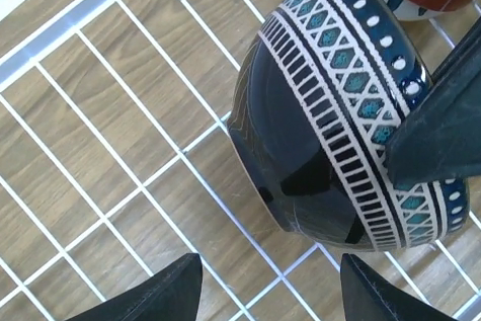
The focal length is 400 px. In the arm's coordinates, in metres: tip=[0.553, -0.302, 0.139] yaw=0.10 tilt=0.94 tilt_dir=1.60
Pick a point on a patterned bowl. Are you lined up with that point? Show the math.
Patterned bowl: pixel (331, 78)
Spot straight below the gripper: (260, 251)
Error right in the image ≈ 0.017 m
Error up in the image ≈ 0.058 m
Image right, in the arm's axes = (cos(yaw), sin(yaw)) = (cos(0.10), sin(0.10)) = (0.995, 0.100)
Image up, in the arm's axes = (-sin(yaw), cos(yaw)) = (-0.100, 0.995)
Move = error right · image right + error up · image up = 0.017 · (0.995, 0.100) + 0.058 · (-0.100, 0.995) = (0.011, 0.059) m
New position = tip + move = (0.553, -0.302) + (0.011, 0.059) = (0.564, -0.243) m
Distance to move = √(0.011² + 0.059²) = 0.060 m
Lined up (within 0.02 m)? 0.060 ≥ 0.02, so no
